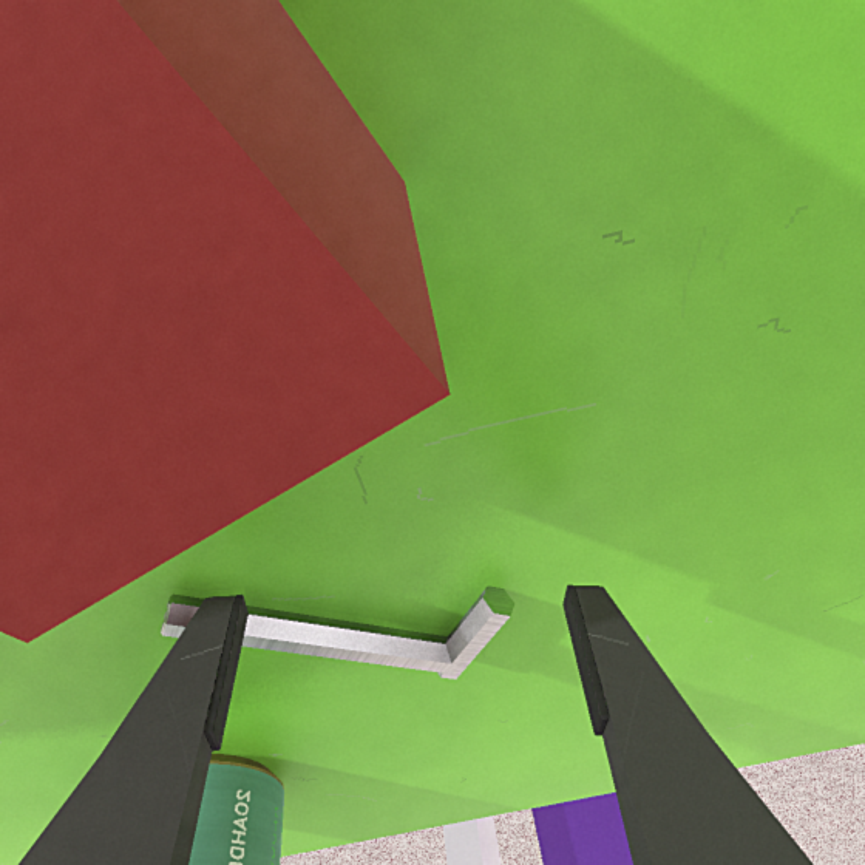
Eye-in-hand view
**Question:** does the gripper need to shift left to line up with the block
Write 1 for yes and 0 for no.
**Answer:** 1

**Question:** How far must you still advance to be level with the hex key? (in cm) Digits only.
**Answer:** 0.9

**Question:** Distance-wise, which is closer to the fingertips: pixel 119,598 or pixel 322,67?
**Answer:** pixel 119,598

**Question:** gripper to the hex key: go left or go right?
**Answer:** left

**Question:** Measure how far pixel 529,791 is from the gripper's fingertips. (in cm) Digits only.
**Answer:** 17.0

